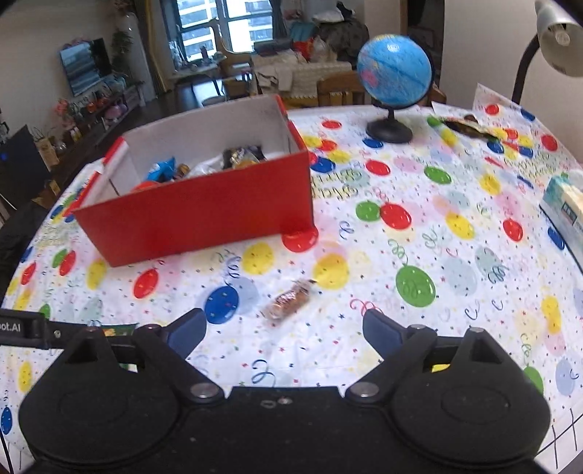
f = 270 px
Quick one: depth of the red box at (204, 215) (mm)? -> Approximately 289 millimetres.
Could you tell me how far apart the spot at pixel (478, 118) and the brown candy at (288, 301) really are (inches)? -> Approximately 27.1 inches.
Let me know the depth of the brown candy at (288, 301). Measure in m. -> Approximately 0.259 metres.
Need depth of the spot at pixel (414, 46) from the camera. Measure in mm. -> Approximately 333 millimetres.
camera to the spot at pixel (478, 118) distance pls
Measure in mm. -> Approximately 520 millimetres.
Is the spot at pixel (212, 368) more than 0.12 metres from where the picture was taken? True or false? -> True.
